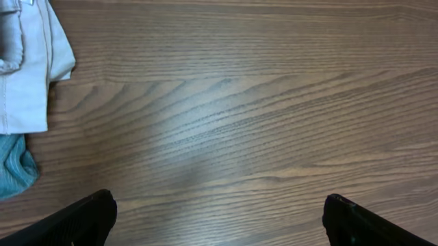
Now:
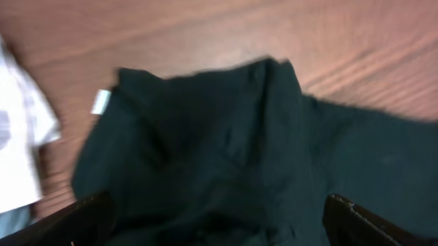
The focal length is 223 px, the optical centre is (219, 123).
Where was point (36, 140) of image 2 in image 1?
[52, 72]
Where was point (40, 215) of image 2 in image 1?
[33, 150]
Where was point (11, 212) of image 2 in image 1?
[13, 137]
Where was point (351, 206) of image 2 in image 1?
on the gripper
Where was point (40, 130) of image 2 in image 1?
[56, 63]
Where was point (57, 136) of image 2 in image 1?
[68, 76]
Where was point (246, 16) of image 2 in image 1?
[265, 16]
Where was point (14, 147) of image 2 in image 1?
[31, 73]
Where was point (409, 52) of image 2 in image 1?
[378, 82]
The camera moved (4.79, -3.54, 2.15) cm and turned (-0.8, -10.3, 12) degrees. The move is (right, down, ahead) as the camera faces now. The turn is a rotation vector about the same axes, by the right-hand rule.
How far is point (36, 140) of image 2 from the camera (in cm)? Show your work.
Same point in image 1: (52, 72)
Lens distortion: small
With the camera's turn undone = (52, 72) rotated by (0.8, 10.3, -12) degrees = (101, 103)
Disparity in x = 101 - 36 = 65 px
Pixels from centre = 101 - 219 = -118 px
Depth = (focal length · move right - pixels from centre · move ahead) / disparity = (223 · 4.79 - (-118) · 2.15) / 65 = (1068.17 - (-253.7)) / 65 = 1321.87 / 65 = 20.3 cm
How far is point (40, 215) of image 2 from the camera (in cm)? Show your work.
Same point in image 1: (33, 150)
Lens distortion: small
With the camera's turn undone = (33, 150) rotated by (0.8, 10.3, -12) degrees = (101, 174)
Disparity in x = 101 - 40 = 61 px
Pixels from centre = 101 - 219 = -118 px
Depth = (focal length · move right - pixels from centre · move ahead) / disparity = (223 · 4.79 - (-118) · 2.15) / 61 = (1068.17 - (-253.7)) / 61 = 1321.87 / 61 = 21.7 cm
